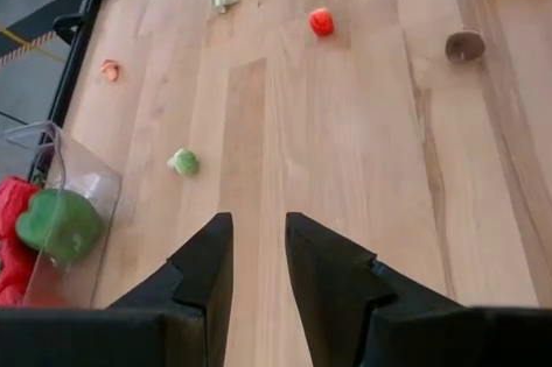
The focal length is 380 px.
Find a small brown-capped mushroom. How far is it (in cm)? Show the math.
Position in the image: (466, 43)
Edge pixels: (465, 30), (465, 61)
Size in the image = 61 - 30 = 31 px
Actual size: about 2.3 cm
Distance from the camera = focal length * actual size / size in the image = 380 * 2.3 / 31 = 28.2 cm
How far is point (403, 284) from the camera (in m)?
0.065
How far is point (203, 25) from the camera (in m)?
0.520
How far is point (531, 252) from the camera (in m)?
0.237
